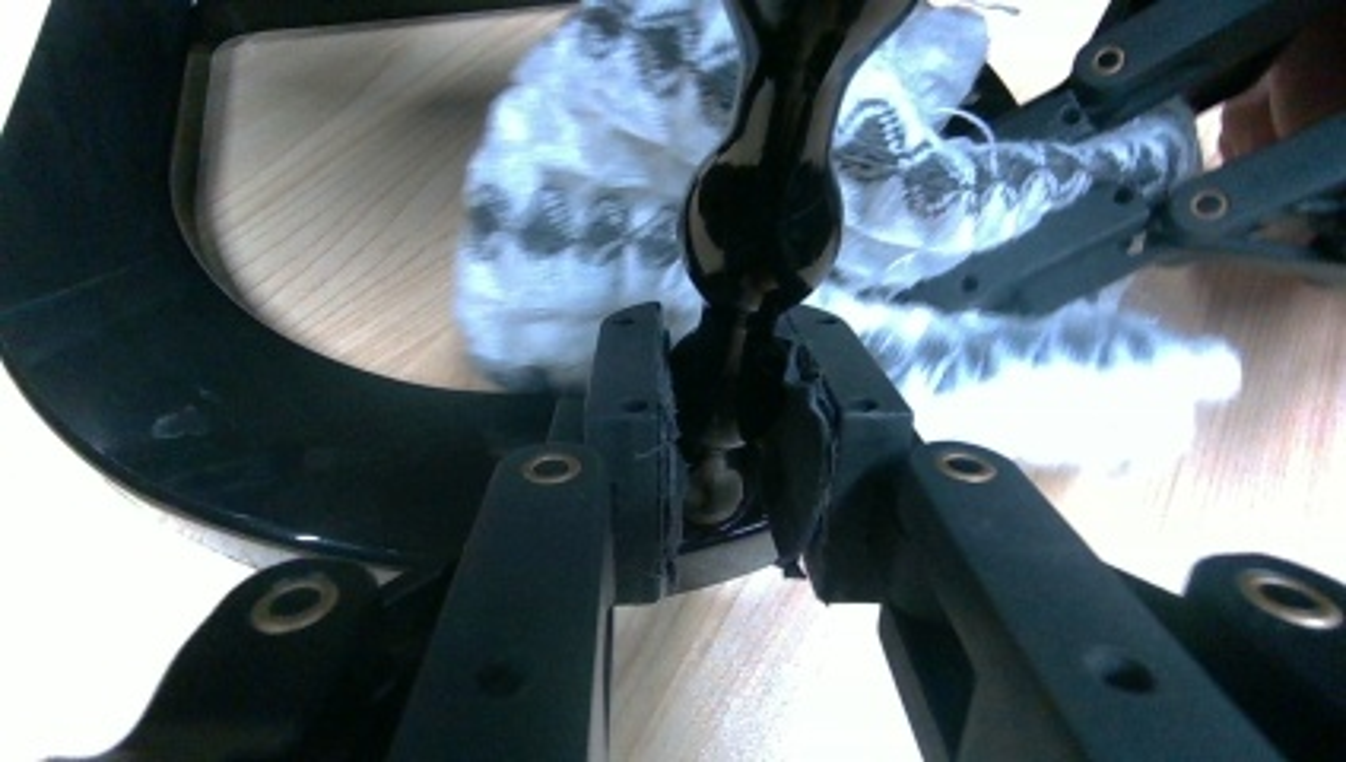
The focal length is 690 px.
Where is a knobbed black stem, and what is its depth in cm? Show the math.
Pixel: (763, 198)
Endpoints: (683, 225), (829, 268)
Apparent size = √((829 − 683)² + (268 − 225)²) = 152 px
Real size ≈ 1.8 cm
Depth = focal length × real size / apparent size = 690 × 1.8 / 152 = 8.2 cm
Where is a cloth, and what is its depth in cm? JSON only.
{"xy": [1071, 388], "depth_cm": 12.1}
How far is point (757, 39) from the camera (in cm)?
6.5
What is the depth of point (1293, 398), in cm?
16.3
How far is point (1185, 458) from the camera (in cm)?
15.2
